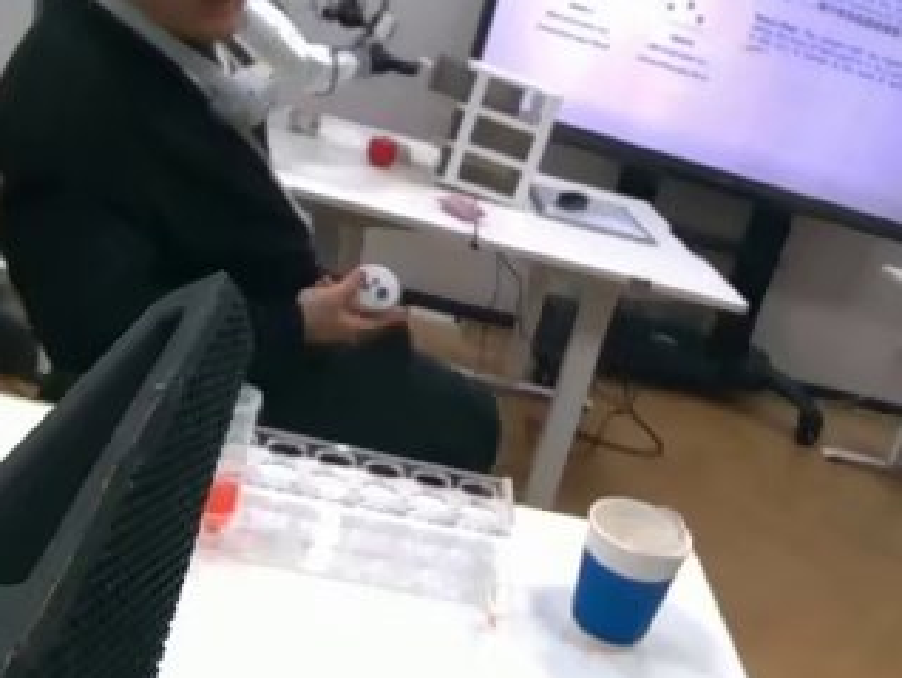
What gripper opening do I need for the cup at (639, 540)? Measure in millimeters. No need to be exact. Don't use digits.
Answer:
Sixty-five millimetres
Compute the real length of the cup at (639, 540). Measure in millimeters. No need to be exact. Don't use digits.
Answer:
One hundred six millimetres
